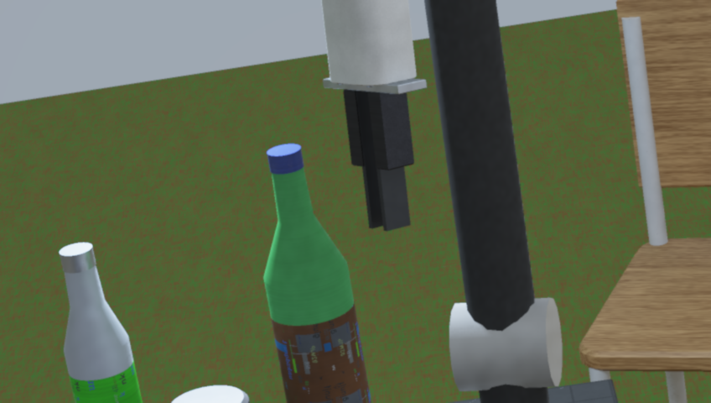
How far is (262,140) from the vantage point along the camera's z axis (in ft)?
19.00

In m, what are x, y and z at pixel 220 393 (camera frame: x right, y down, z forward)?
(-0.119, 0.168, 1.978)

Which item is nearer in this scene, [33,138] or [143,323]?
[143,323]

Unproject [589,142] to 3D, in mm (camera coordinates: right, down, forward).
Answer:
(556, -141, 5369)

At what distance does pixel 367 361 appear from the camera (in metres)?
4.36

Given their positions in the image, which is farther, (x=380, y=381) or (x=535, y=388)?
(x=380, y=381)

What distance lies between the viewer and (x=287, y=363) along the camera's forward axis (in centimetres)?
201.4

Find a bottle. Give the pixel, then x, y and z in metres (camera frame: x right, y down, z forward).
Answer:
[310, 296], at (-0.039, 0.083, 1.979)

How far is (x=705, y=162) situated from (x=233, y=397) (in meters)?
1.57

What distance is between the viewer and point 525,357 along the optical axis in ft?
6.21

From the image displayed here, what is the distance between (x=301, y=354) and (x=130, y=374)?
16.8 centimetres

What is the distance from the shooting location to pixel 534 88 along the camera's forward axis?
5.84 metres

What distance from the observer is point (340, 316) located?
199.6 centimetres

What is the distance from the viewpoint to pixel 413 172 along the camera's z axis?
17.605ft

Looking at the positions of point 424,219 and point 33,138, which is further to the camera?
point 33,138

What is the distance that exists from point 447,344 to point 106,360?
238.3 centimetres

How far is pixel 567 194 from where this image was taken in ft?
16.60

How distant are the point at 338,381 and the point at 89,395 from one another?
229 mm
